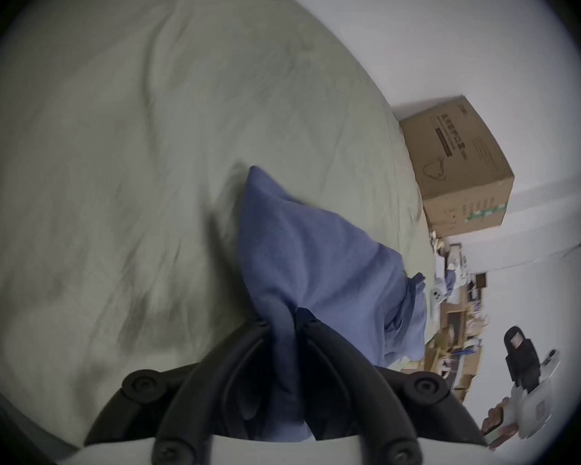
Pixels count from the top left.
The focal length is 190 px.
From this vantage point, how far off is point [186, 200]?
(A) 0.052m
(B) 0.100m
B
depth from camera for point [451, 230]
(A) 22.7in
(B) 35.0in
B
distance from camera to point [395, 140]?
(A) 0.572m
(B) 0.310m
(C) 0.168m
A
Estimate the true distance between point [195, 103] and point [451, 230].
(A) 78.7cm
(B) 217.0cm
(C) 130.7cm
C
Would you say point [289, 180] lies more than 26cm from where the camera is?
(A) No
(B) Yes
A
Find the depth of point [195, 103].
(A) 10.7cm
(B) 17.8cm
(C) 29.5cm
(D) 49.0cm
A
